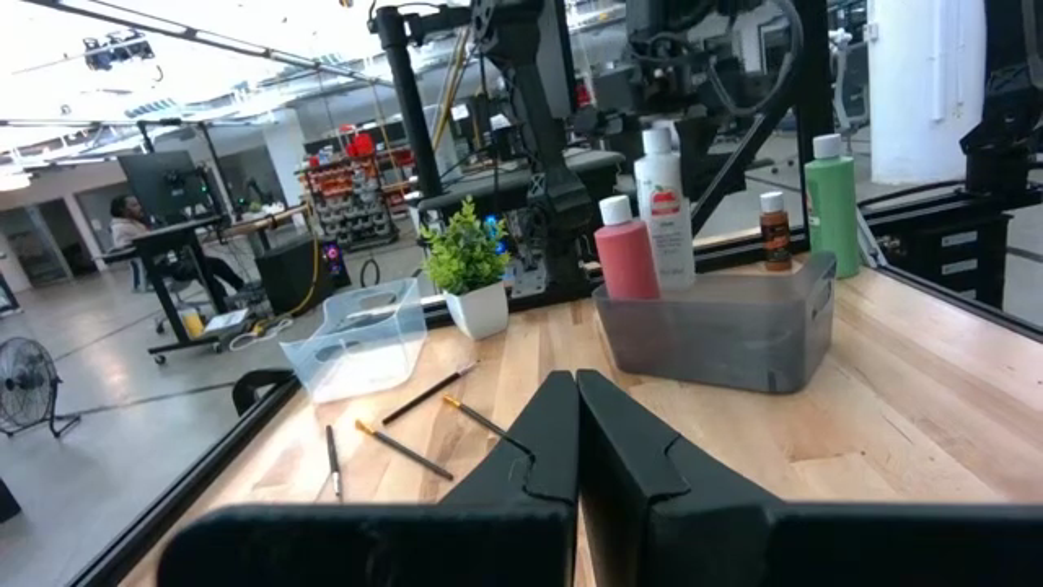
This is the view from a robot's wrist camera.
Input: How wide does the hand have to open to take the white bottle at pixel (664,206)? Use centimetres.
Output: 4.7
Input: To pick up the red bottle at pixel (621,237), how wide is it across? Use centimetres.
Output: 5.0
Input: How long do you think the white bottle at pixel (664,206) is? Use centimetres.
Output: 16.1
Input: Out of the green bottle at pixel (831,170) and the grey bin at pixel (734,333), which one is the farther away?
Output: green bottle
